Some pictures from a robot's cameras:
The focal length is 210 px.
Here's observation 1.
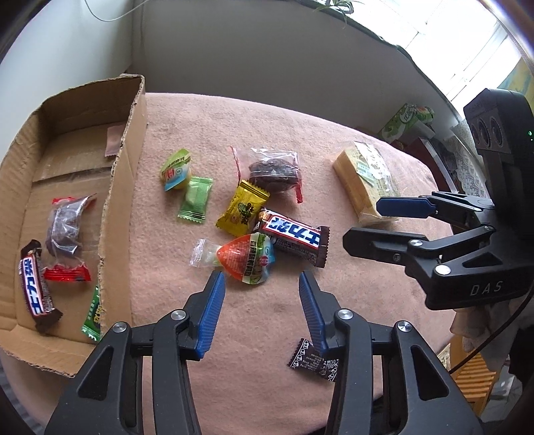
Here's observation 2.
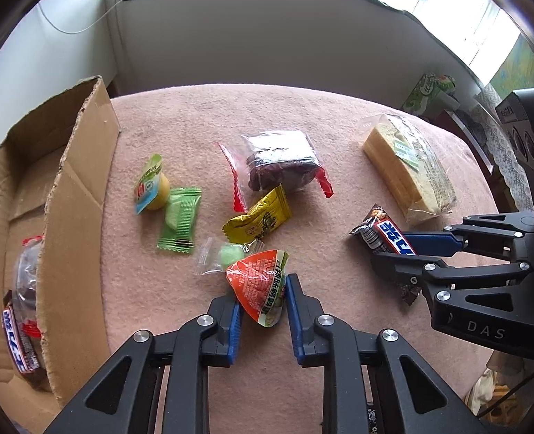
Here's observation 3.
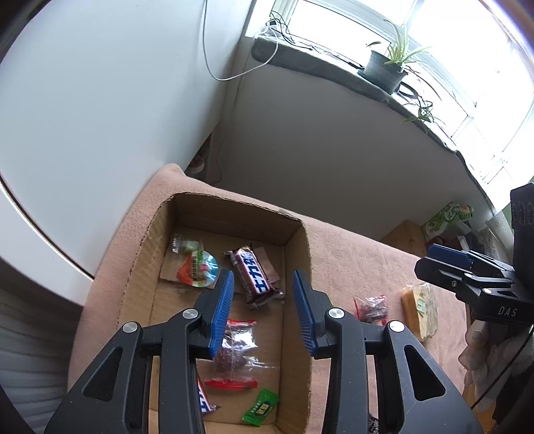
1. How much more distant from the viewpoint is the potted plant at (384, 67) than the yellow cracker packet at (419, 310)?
Along the optical axis, the potted plant at (384, 67) is offset behind the yellow cracker packet at (419, 310) by 169 mm.
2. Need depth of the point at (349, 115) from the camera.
Measured from the camera, the point at (349, 115) is 546 mm away.
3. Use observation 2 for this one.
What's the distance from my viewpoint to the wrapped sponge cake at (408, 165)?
The camera sees the wrapped sponge cake at (408, 165) at a depth of 157 mm.
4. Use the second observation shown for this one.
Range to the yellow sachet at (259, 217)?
The yellow sachet at (259, 217) appears at a camera distance of 124 mm.
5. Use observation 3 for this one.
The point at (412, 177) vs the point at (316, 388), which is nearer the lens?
When the point at (412, 177) and the point at (316, 388) are compared by distance to the camera, the closer is the point at (316, 388).
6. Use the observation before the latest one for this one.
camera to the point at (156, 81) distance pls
The camera is separated from the point at (156, 81) by 514 mm.
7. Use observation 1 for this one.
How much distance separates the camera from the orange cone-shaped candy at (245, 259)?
In camera coordinates, the orange cone-shaped candy at (245, 259) has a depth of 157 mm.
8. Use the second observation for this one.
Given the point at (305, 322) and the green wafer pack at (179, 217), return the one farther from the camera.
From the camera's viewpoint, the farther of the point at (305, 322) and the green wafer pack at (179, 217) is the green wafer pack at (179, 217).
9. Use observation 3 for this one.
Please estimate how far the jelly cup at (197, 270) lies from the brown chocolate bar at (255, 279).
The straight-line distance between the jelly cup at (197, 270) and the brown chocolate bar at (255, 279) is 65 mm.
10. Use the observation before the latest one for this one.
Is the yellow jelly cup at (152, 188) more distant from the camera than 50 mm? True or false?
True
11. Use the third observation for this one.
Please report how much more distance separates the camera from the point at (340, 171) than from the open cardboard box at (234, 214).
Relative to the camera, the point at (340, 171) is deeper than the open cardboard box at (234, 214) by 491 mm.
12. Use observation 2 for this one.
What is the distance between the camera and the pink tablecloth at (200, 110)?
The pink tablecloth at (200, 110) has a depth from the camera of 183 mm.
